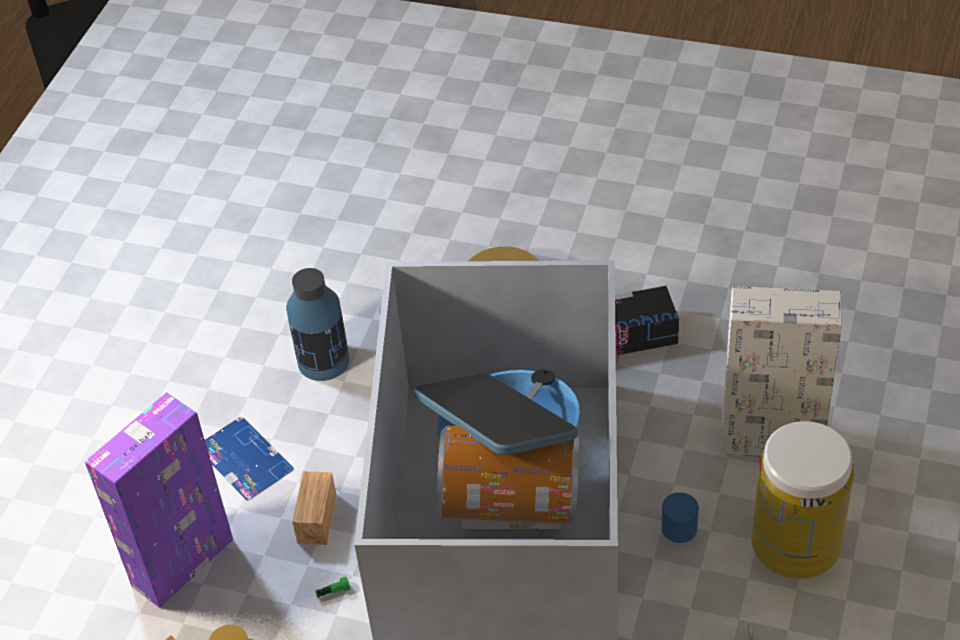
Prompt: The jar at (802, 499): less than 0.63 m from camera?
Response: No.

Prompt: From the camera, how far is the surface at (562, 585)? Use a full sentence.
Response: In this image, the depth of the surface at (562, 585) is roughly 1.32 m.

Prompt: Along the viewing direction, how far away is the bolt at (334, 587)? Use a full sentence.
Response: Seen from the camera, the bolt at (334, 587) lies at a depth of 1.46 m.

Prompt: Range to the key at (541, 380)? Use a full sentence.
Response: The depth of the key at (541, 380) is 1.47 m.

Prompt: Distance from camera to the surface at (791, 380): does it exceed 3.6 m?
Response: No.

Prompt: Find the distance between the surface at (557, 219) and the camera. Use a full sentence.
Response: Measured from the camera, the surface at (557, 219) is 1.76 m away.

Prompt: Estimate the camera's range to the can at (506, 481). Use a full sentence.
Response: Looking through the camera, the can at (506, 481) is about 1.32 m away.

Prompt: depth of the surface at (827, 388)
Use a full sentence.
Response: As far as I can tell, the surface at (827, 388) is 1.46 m from the camera.

